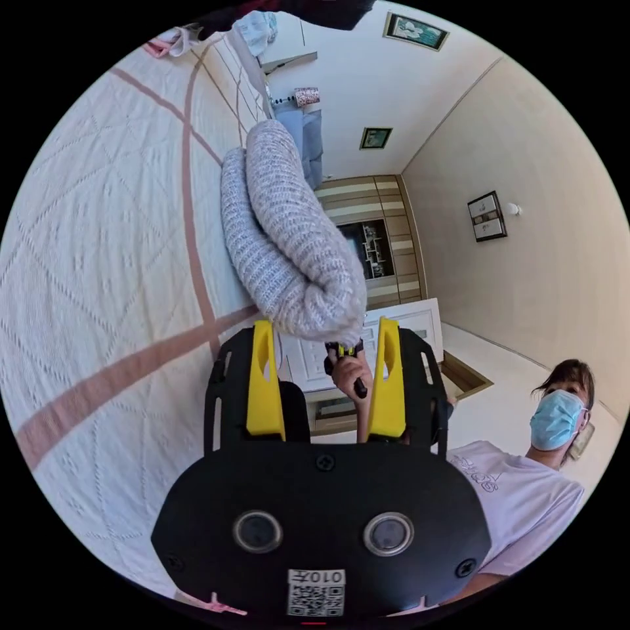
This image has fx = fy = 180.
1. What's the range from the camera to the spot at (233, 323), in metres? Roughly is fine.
Depth: 0.19 m.
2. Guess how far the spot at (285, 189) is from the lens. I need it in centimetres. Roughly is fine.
Its depth is about 15 cm.
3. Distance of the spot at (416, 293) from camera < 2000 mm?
No
